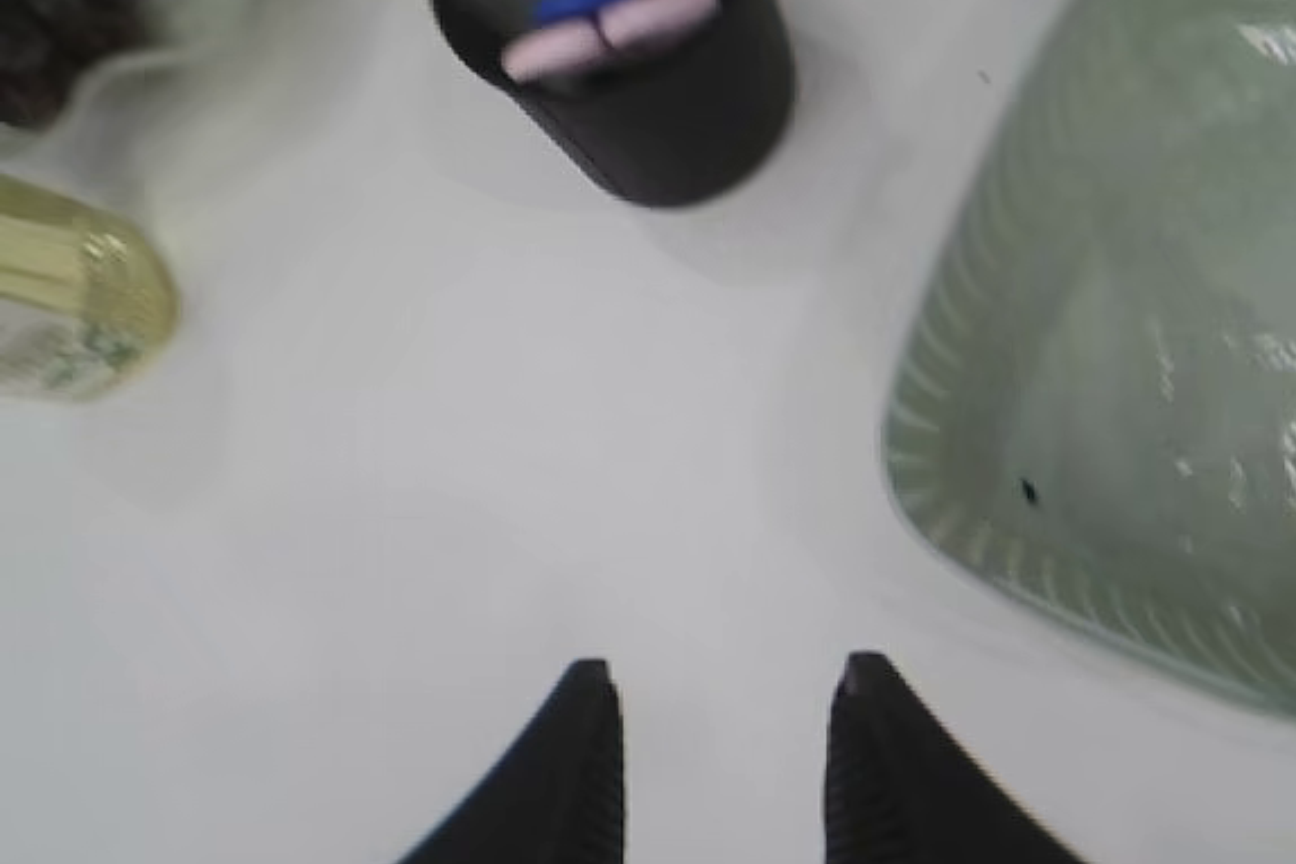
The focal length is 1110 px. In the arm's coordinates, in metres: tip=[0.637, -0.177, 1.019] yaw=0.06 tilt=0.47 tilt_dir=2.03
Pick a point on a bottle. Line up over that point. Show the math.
Bottle: at (86, 296)
Where the gripper would land: (844, 537)
Offset right in the image ~ -0.236 m
Offset up in the image ~ 0.077 m
Image right, in the arm's axes = (cos(yaw), sin(yaw)) = (cos(0.06), sin(0.06)) = (0.998, 0.060)
Image up, in the arm's axes = (-sin(yaw), cos(yaw)) = (-0.060, 0.998)
Move = offset right * image right + offset up * image up = -0.236 * (0.998, 0.060) + 0.077 * (-0.060, 0.998) = (-0.240, 0.063) m
New position = tip + move = (0.637, -0.177) + (-0.240, 0.063) = (0.397, -0.114) m
Length of the move = sqrt((-0.240)**2 + 0.063**2) = 0.248 m
Lined up to begin with (within 0.02 m)? 0.248 >= 0.02, so no
